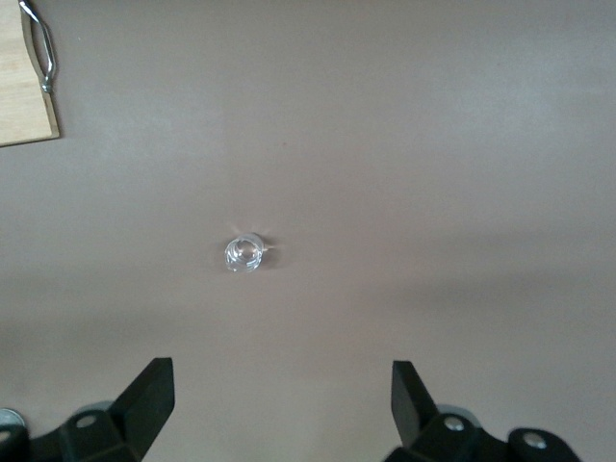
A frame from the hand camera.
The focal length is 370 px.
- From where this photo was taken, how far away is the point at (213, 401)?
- About 0.603 metres
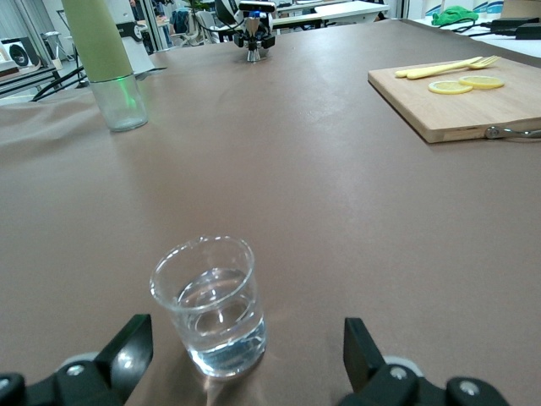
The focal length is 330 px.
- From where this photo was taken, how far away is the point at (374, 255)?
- About 0.227 metres
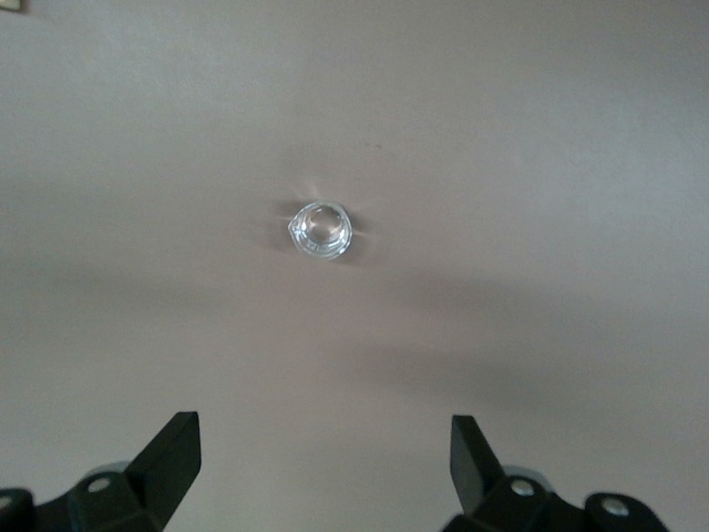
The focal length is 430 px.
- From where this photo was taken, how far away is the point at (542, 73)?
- About 0.381 metres
